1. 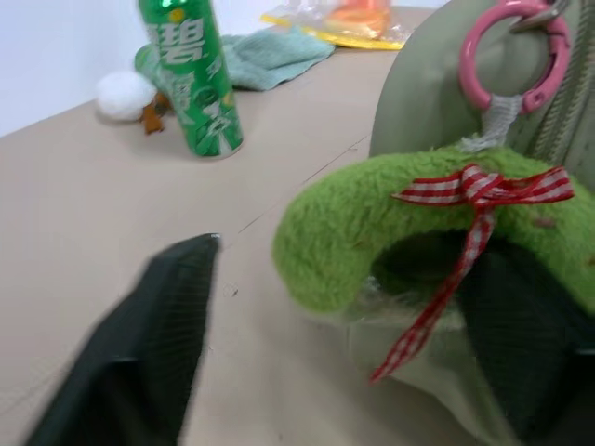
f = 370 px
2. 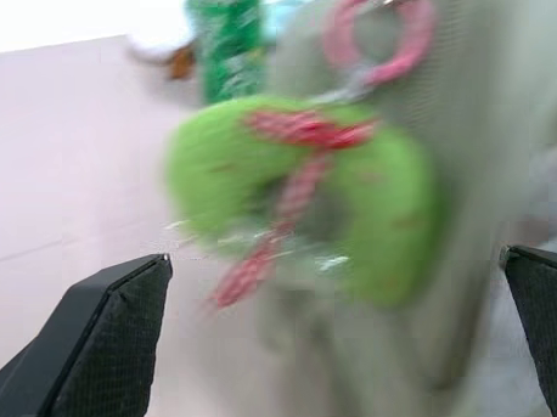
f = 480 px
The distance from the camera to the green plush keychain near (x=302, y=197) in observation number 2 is 11.7 cm.
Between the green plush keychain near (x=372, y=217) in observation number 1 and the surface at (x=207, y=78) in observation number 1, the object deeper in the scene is the surface at (x=207, y=78) in observation number 1.
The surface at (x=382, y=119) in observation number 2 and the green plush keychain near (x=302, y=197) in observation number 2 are 2.6 cm apart.
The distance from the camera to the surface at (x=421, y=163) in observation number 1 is 8.4 cm.
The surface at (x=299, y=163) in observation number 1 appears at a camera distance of 32.9 cm.
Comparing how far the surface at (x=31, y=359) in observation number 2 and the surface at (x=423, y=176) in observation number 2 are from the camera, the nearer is the surface at (x=31, y=359) in observation number 2.
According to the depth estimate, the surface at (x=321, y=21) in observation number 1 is 52.7 cm from the camera.
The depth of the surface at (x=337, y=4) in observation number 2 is 12.0 cm.
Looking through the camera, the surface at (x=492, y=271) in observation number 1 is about 7.8 cm away.
